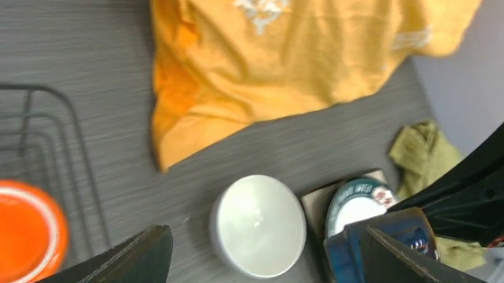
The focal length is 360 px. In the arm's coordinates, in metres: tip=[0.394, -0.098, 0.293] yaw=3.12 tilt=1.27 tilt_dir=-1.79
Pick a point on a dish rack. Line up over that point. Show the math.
Dish rack: pixel (34, 145)
Going straight down, the gripper lands at: (126, 280)
Gap right in the image: about -0.105 m
Gap up in the image: about 0.125 m
Image right, in the arm's axes = (cos(yaw), sin(yaw)) = (cos(3.12), sin(3.12)) = (-1.000, 0.022)
Image up, in the arm's axes = (-sin(yaw), cos(yaw)) = (-0.022, -1.000)
Move = gap right * image right + gap up * image up = -0.105 * (-1.000, 0.022) + 0.125 * (-0.022, -1.000) = (0.102, -0.127) m
Goal = tip + move = (0.394, -0.098) + (0.102, -0.127) = (0.496, -0.225) m
Length of the move = sqrt(0.102^2 + (-0.127)^2) = 0.163 m
Lined up before moving (within 0.02 m)? 0.163 >= 0.02, so no
